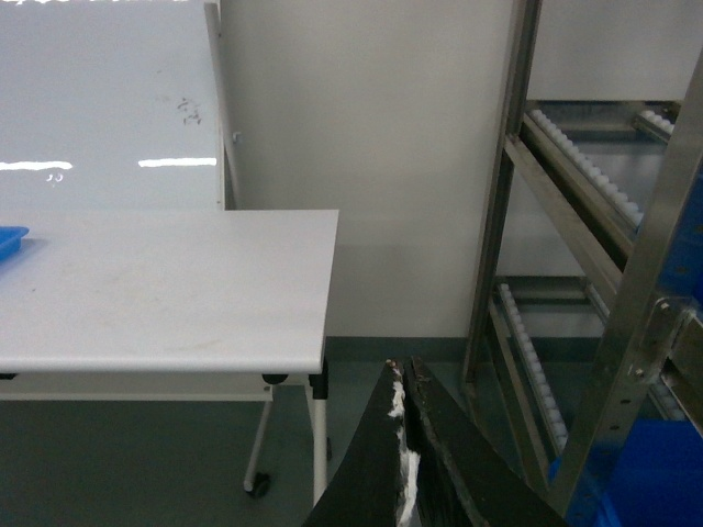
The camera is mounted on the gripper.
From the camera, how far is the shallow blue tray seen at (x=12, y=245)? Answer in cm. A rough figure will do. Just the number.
74

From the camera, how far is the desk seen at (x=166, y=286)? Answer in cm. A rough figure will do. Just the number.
67

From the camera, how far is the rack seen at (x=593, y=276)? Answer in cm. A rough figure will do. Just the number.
62

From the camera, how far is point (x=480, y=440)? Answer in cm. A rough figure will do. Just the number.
7

